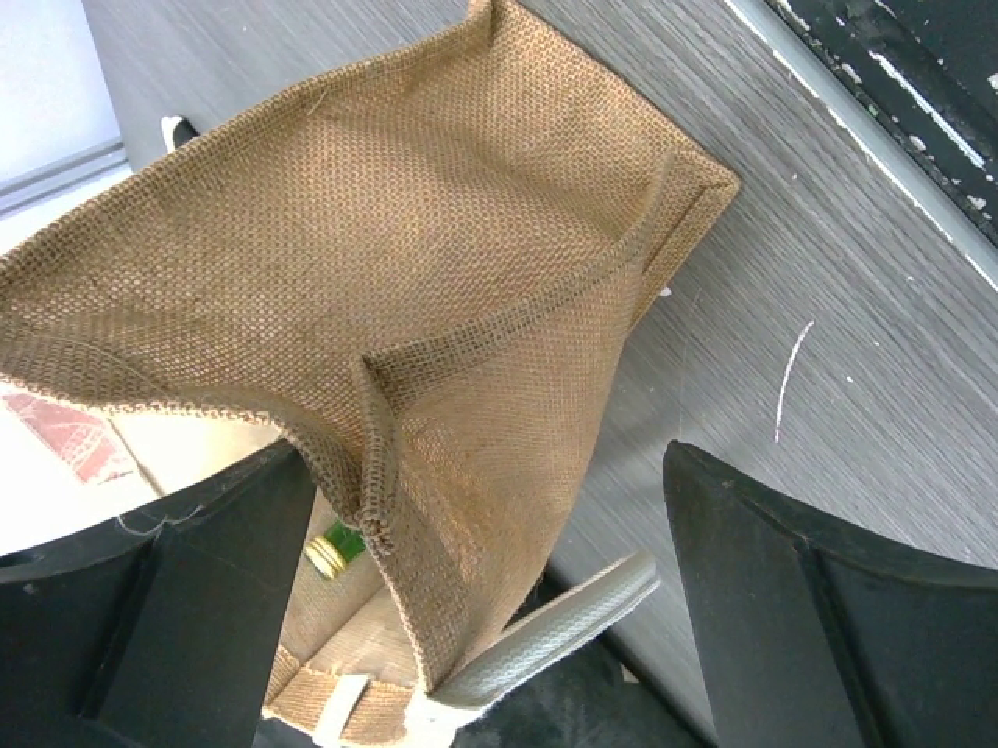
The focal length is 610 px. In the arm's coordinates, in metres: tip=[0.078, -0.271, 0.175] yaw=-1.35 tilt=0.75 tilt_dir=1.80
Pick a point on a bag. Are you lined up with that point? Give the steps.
Bag: pixel (399, 268)
Spot straight below the gripper: (796, 174)
Error right in the picture ≈ -0.076 m
Error up in the picture ≈ -0.011 m
Picture right, in the arm's axes = (cos(yaw), sin(yaw)) = (cos(-1.35), sin(-1.35)) = (0.219, -0.976)
Picture up, in the arm's axes = (-sin(yaw), cos(yaw)) = (0.976, 0.219)
Move = error right × picture right + error up × picture up = -0.076 × (0.219, -0.976) + (-0.011) × (0.976, 0.219) = (-0.027, 0.072) m
Target = tip + move = (0.078, -0.271) + (-0.027, 0.072) = (0.051, -0.199) m
Distance to move = √((-0.027)² + 0.072²) = 0.077 m
Lined up (within 0.02 m)? 0.077 ≥ 0.02, so no
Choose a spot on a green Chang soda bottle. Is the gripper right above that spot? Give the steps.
Green Chang soda bottle: pixel (331, 552)
Spot straight below the gripper: (796, 174)
Error right in the picture ≈ -0.126 m
Error up in the picture ≈ -0.242 m
Picture right, in the arm's axes = (cos(yaw), sin(yaw)) = (cos(-1.35), sin(-1.35)) = (0.219, -0.976)
Picture up, in the arm's axes = (-sin(yaw), cos(yaw)) = (0.976, 0.219)
Move = error right × picture right + error up × picture up = -0.126 × (0.219, -0.976) + (-0.242) × (0.976, 0.219) = (-0.264, 0.070) m
Target = tip + move = (0.078, -0.271) + (-0.264, 0.070) = (-0.186, -0.201) m
Distance to move = √((-0.264)² + 0.070²) = 0.273 m
Lined up (within 0.02 m)? 0.273 ≥ 0.02, so no
